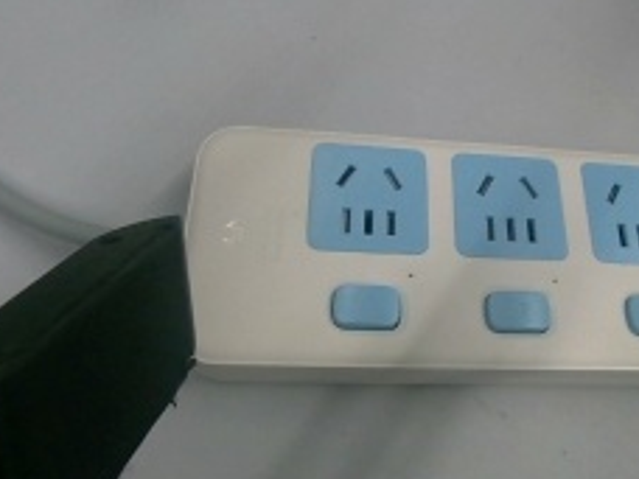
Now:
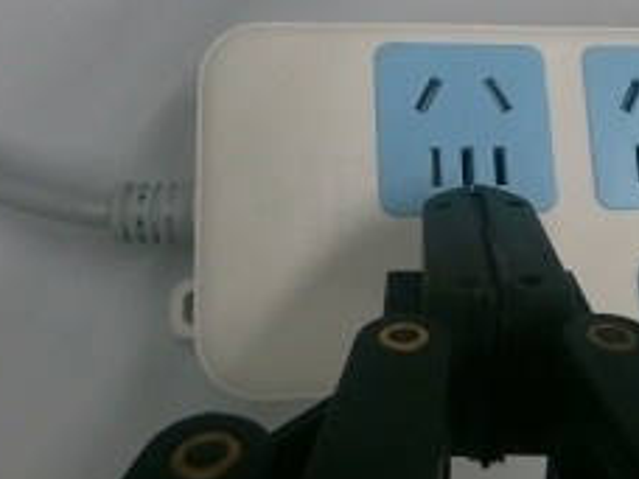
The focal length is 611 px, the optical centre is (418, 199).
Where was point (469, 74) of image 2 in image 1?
[375, 165]
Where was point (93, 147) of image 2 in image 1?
[115, 209]
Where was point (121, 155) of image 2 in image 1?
[134, 216]
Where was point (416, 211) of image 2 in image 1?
[330, 248]
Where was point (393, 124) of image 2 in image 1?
[321, 192]
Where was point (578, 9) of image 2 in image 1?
[471, 139]
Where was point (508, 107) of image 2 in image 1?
[400, 187]
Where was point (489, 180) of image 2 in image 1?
[382, 232]
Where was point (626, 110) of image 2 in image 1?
[481, 194]
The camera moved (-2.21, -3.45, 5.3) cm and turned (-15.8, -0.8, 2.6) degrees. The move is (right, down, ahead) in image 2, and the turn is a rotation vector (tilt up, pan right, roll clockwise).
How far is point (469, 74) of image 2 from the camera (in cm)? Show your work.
Same point in image 1: (375, 165)
Lens distortion: small
With the camera's turn undone = (375, 165) rotated by (15.8, 0.8, -2.6) degrees = (376, -9)
Shift in x = 376 − 469 = -93 px
Pixels from centre = 376 − 418 = -42 px
Depth = (focal length × move right − pixels from centre × move ahead) ÷ shift = (611 × (-2.21) − (-42) × 5.3) ÷ (-93) = (-1350.31 − (-222.6)) ÷ (-93) = -1127.71 ÷ (-93) = 12.1 cm
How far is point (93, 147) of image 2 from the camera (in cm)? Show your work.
Same point in image 1: (115, 209)
Lens distortion: small
With the camera's turn undone = (115, 209) rotated by (15.8, 0.8, -2.6) degrees = (113, 52)
Shift in y = 52 − 147 = -95 px
Pixels from centre = 52 − 199 = -147 px
Depth = (focal length × move down − pixels from centre × move ahead) ÷ shift = (611 × (-3.45) − (-147) × 5.3) ÷ (-95) = (-2107.95 − (-779.1)) ÷ (-95) = -1328.85 ÷ (-95) = 14.0 cm
